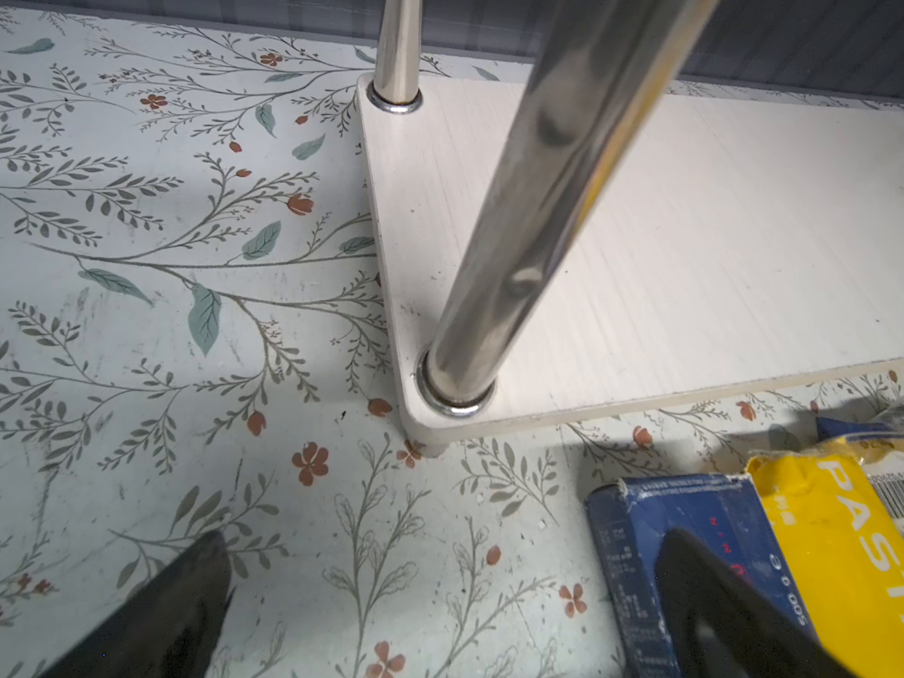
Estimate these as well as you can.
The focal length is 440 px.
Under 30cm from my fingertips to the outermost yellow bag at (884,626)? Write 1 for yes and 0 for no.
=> 1
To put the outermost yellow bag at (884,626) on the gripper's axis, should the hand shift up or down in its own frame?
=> down
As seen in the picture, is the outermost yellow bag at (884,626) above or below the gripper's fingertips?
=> below
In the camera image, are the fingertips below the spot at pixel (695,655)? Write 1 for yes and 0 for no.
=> 0
